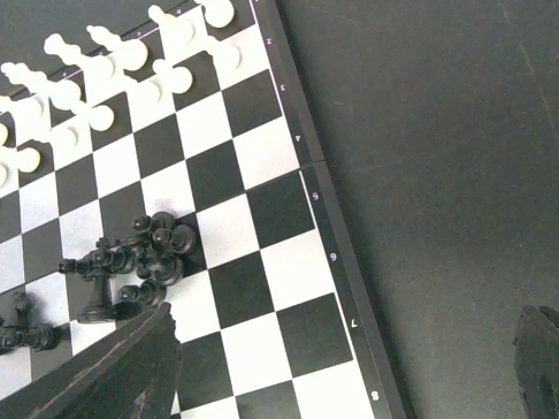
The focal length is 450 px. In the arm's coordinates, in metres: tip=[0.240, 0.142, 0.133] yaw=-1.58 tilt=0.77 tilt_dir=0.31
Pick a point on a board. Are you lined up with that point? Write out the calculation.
Board: at (285, 365)
Spot straight below the gripper: (423, 314)
Error right in the picture ≈ -0.063 m
Error up in the picture ≈ -0.023 m
Picture right, in the arm's axes = (cos(yaw), sin(yaw)) = (cos(-1.58), sin(-1.58)) = (-0.009, -1.000)
Picture up, in the arm's axes = (-sin(yaw), cos(yaw)) = (1.000, -0.009)
Move = error right * picture right + error up * picture up = -0.063 * (-0.009, -1.000) + (-0.023) * (1.000, -0.009) = (-0.022, 0.063) m
Target = tip + move = (0.240, 0.142) + (-0.022, 0.063) = (0.218, 0.205) m
Length of the move = sqrt((-0.022)^2 + 0.063^2) = 0.067 m
Lined up (within 0.02 m)? 0.067 >= 0.02, so no
